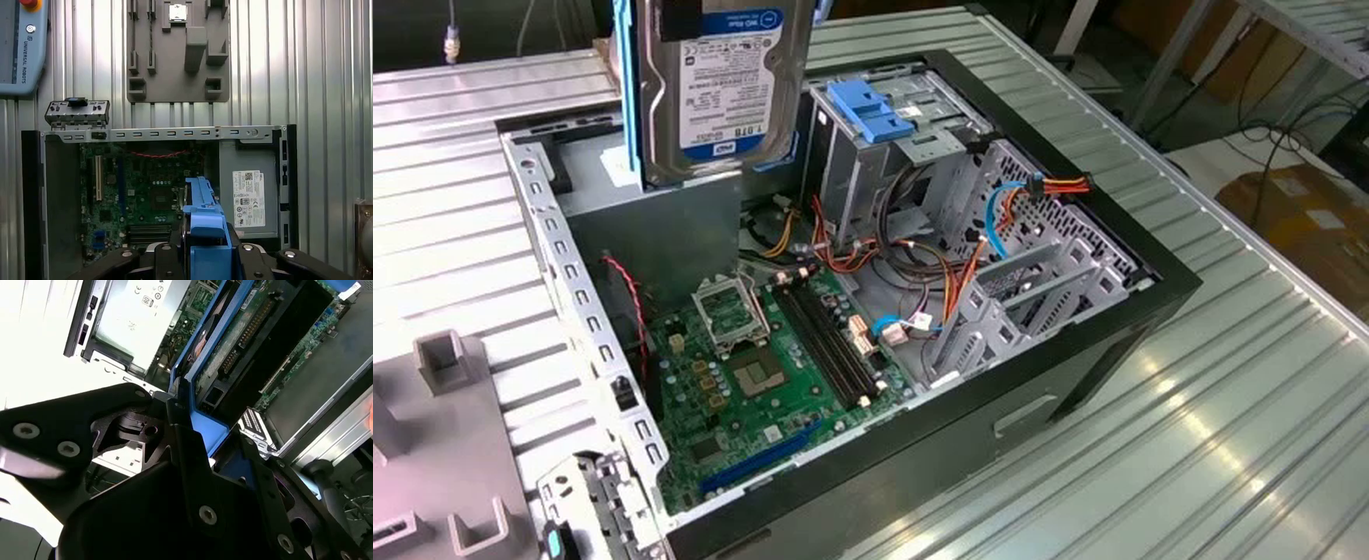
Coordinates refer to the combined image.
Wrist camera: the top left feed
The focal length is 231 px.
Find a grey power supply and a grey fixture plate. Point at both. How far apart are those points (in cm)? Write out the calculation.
Grey power supply: at (256, 158), depth ≈ 31.4 cm
Grey fixture plate: at (175, 58), depth ≈ 46.1 cm
Gap in the image plane ≈ 22.3 cm
Depth gap = 46.1 - 31.4 = 14.7 cm
Straight-line distance = √(gap in the image plane² + depth gap²) = √(22.3² + 14.7²) = 26.7 cm
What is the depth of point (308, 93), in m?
0.475
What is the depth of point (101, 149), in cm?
45.0
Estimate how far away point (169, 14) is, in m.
0.451
